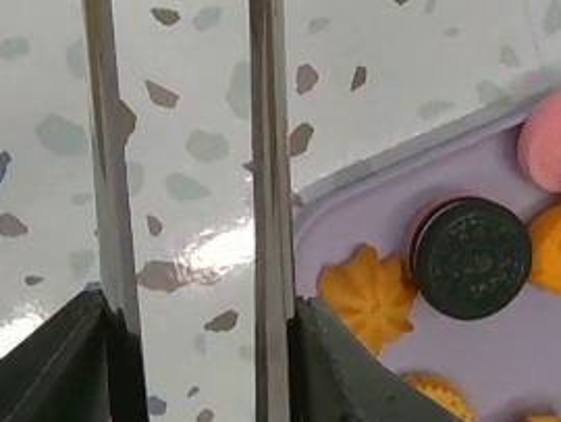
Operator: What distance separates the spot at 40,208 from the camera in cm? Roughly is fine. Digits only.
Robot: 29
Operator: please estimate depth for the spot at 167,69
Give it in cm. Roughly is fine. Digits only.
Robot: 29
Operator: Range to the spot at 343,84 in cm? Roughly is fine. Digits only.
Robot: 30
Operator: I need to know: is the spot at 248,34 over 51 cm from the camera?
Robot: no
Operator: Report the depth value at the spot at 63,5. Give it in cm. Roughly is fine. Digits only.
Robot: 28
Operator: Would the spot at 487,296 be more than 20 cm from the camera in this shot?
Robot: yes
